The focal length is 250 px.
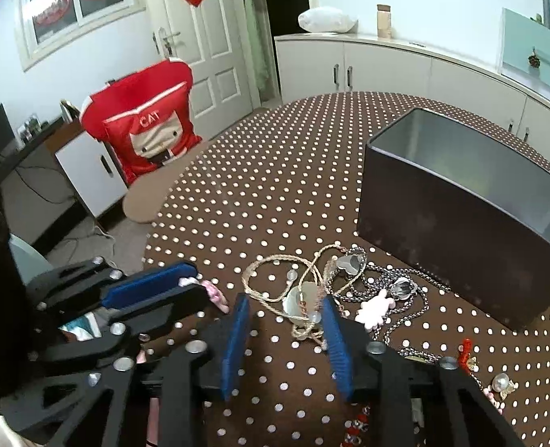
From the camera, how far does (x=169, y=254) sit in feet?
0.57

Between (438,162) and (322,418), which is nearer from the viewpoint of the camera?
(322,418)

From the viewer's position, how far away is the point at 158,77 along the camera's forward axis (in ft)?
2.44

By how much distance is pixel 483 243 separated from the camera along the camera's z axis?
0.292ft

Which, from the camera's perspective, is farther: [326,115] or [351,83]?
[351,83]

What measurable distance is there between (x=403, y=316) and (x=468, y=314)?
45 mm

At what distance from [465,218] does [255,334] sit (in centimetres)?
12.4

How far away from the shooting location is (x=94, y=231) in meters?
1.30

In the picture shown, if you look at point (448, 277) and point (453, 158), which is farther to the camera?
point (453, 158)

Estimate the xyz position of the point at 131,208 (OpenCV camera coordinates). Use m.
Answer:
(-0.463, -0.054, 0.707)

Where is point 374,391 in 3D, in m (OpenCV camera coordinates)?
(0.029, 0.048, 0.056)

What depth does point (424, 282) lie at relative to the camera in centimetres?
12.9

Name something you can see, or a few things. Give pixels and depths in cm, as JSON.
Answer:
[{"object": "red-covered chair", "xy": [144, 117], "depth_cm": 75.3}, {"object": "dark open box", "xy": [466, 218], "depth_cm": 9.2}, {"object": "brown polka-dot cloth", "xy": [277, 186], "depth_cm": 21.0}, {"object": "pale disc pendant", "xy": [299, 302], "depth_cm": 12.9}, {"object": "pink charm", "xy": [377, 310], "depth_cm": 11.6}]

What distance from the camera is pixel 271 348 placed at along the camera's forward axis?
11.9 centimetres

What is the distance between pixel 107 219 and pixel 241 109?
4.838 feet

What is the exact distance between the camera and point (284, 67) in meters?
1.10

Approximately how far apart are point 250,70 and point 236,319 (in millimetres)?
2376

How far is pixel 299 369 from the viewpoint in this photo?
0.11m
